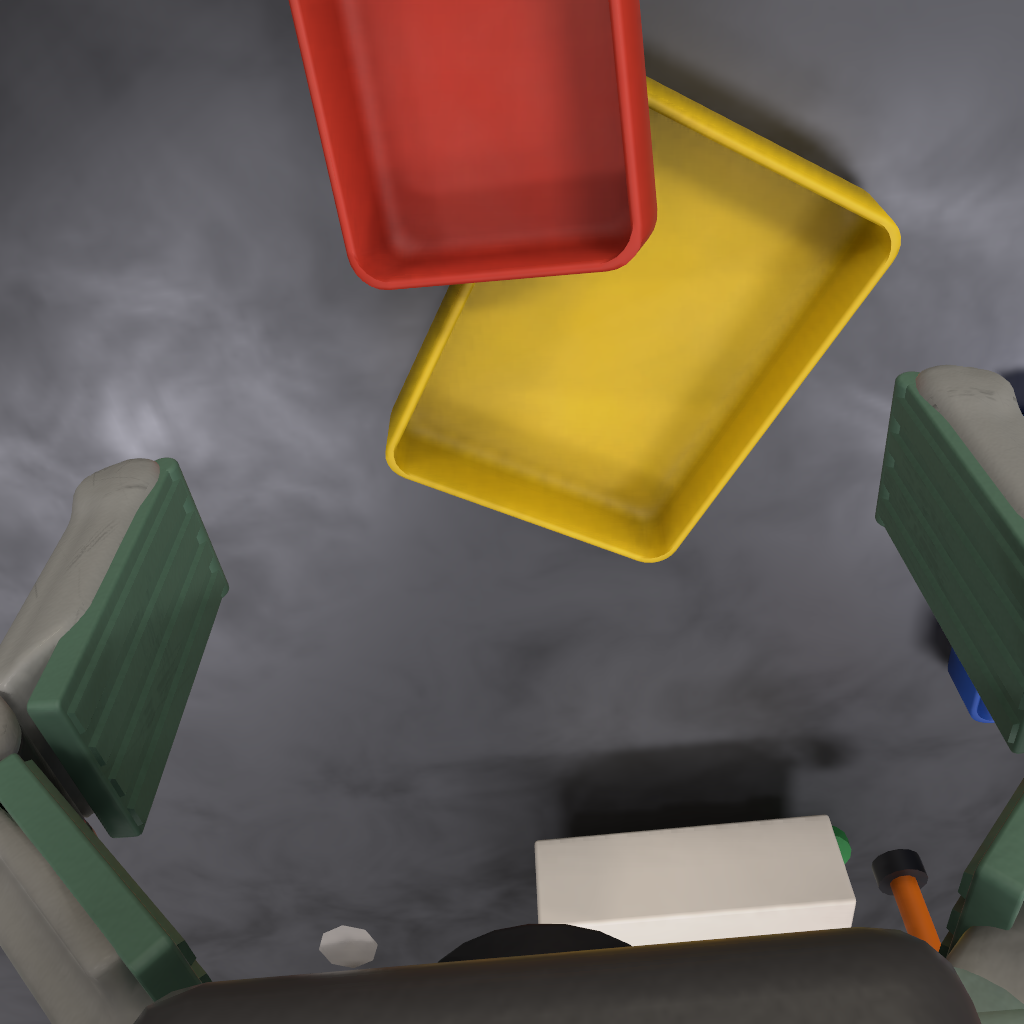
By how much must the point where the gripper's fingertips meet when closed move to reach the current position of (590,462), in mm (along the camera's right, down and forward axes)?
(25, -14, 211)

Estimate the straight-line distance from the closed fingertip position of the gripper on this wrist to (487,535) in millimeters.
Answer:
236

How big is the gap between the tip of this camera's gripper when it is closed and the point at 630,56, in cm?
12.9

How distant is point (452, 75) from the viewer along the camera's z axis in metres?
0.248

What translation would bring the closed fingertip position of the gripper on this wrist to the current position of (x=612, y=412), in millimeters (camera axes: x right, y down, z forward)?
(31, -31, 198)

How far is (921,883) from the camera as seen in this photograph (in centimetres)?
43.3

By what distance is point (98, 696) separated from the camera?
104 millimetres

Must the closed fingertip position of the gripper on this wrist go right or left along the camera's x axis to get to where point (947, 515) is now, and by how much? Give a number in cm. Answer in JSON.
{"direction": "right", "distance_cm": 4.8}

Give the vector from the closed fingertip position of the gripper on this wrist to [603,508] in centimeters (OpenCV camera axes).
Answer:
(3.0, 0.3, 21.9)

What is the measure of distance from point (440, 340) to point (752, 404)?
108mm

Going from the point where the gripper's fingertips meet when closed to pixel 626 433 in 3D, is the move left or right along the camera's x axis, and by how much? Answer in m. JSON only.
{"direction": "right", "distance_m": 0.037}

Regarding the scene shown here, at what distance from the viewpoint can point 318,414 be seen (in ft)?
1.102

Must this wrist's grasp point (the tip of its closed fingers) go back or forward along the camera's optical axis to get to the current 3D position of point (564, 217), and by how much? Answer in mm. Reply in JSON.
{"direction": "forward", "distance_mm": 120}

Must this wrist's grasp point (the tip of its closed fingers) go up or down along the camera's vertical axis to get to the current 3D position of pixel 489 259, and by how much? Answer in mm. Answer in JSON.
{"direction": "up", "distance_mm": 64}

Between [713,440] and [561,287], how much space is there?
0.079 metres

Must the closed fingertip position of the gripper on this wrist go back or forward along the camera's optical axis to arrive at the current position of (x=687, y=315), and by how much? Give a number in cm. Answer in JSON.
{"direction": "forward", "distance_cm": 17.6}

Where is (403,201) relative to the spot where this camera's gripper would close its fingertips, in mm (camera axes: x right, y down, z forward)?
(-34, -83, 131)

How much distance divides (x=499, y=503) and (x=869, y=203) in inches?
5.78

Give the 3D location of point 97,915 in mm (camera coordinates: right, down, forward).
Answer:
(-34, 33, 78)

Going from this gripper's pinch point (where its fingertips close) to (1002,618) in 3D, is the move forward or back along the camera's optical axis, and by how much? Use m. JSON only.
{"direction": "back", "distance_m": 0.033}
